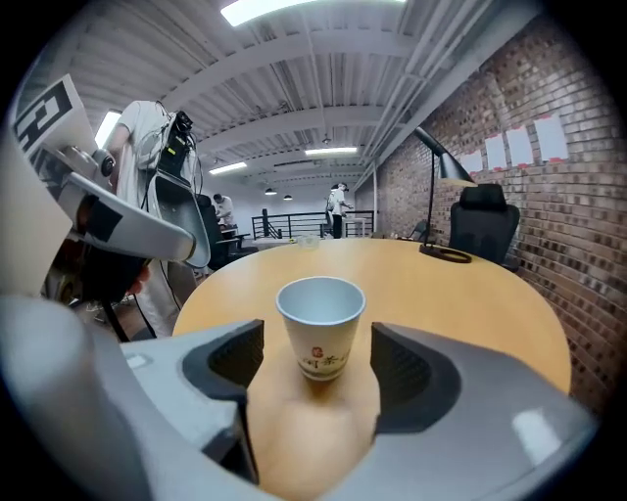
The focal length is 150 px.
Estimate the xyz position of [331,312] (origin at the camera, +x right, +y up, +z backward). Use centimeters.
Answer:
(1.8, -6.7, -14.7)

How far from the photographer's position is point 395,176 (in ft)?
10.041

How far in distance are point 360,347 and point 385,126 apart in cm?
353.6

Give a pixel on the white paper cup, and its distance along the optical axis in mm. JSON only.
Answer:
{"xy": [321, 328], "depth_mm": 95}

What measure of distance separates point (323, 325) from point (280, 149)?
481.2 cm

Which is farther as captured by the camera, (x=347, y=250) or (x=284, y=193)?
(x=284, y=193)

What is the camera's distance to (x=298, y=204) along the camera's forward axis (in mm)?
5151

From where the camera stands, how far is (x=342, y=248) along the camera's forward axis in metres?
0.680

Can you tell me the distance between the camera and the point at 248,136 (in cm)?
252.3

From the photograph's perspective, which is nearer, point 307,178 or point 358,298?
point 358,298

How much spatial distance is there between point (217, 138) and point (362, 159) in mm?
4132

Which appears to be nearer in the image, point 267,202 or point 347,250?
point 347,250

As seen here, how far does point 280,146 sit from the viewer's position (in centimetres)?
359.2

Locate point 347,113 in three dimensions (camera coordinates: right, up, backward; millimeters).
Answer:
(625, 2576, -2200)

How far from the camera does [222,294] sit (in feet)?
0.982

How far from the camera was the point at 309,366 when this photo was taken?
0.115 m

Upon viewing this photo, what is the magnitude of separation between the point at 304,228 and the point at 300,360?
4.899 meters

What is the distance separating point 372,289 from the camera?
30.0cm
